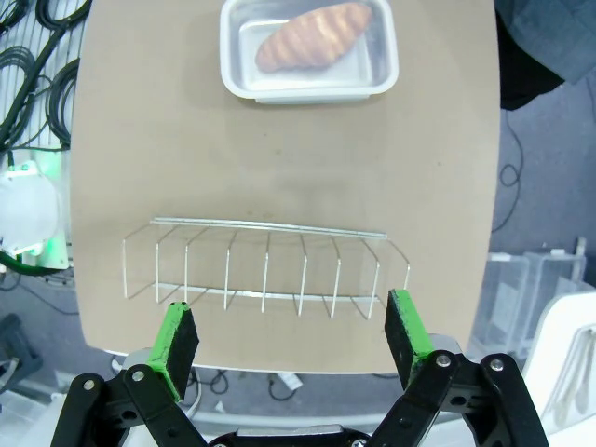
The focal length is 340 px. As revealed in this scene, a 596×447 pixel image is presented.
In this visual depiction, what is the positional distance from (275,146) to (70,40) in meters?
0.508

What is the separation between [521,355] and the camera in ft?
4.457

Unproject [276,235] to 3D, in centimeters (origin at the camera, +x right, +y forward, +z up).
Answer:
(-3.2, 42.2, -0.7)

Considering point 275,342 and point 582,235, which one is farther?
point 582,235

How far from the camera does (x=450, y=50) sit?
0.396m

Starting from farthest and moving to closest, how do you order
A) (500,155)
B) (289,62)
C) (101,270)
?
1. (500,155)
2. (101,270)
3. (289,62)

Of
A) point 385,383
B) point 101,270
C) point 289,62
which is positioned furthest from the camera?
point 385,383

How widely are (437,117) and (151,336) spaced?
1.631ft

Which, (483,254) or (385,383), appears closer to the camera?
(483,254)

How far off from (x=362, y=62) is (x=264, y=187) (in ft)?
0.677

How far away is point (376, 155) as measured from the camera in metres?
0.411

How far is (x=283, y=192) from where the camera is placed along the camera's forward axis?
414 millimetres

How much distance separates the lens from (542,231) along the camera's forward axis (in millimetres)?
1362

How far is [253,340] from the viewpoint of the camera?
44.0cm

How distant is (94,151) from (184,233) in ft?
0.586

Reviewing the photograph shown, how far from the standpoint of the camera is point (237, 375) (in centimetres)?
149.7

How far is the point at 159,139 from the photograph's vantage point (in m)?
0.402

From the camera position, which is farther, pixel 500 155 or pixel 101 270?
pixel 500 155

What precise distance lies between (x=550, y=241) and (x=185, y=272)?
168.7 centimetres

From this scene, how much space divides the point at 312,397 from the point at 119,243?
1.397 metres

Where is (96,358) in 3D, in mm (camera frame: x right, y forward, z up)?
(-1118, 1513, -698)

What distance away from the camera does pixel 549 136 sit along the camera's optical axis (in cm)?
130.3

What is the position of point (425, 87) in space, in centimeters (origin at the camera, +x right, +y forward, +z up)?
(16.3, 40.2, 18.9)
